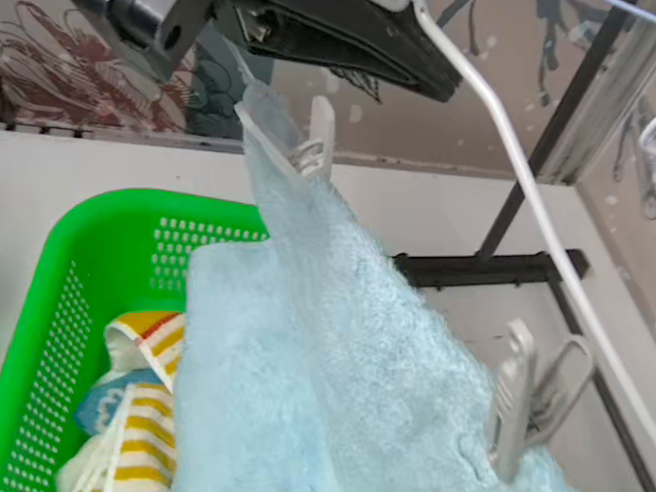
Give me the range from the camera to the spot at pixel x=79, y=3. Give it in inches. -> 7.4in
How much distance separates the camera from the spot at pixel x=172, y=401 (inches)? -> 18.1in
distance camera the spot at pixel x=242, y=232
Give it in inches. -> 22.3in
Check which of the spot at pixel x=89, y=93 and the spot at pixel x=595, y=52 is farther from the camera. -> the spot at pixel x=89, y=93
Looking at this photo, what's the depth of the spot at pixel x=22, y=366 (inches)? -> 17.2in
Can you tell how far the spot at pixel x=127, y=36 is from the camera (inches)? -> 7.9in
